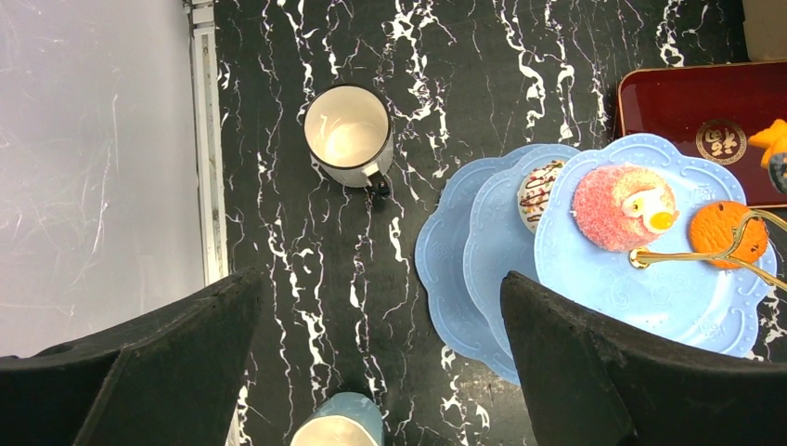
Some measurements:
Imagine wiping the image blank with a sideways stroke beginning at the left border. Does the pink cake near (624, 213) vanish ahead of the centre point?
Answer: No.
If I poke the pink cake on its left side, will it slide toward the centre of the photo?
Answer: No.
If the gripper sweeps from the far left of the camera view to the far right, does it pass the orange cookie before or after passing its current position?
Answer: After.
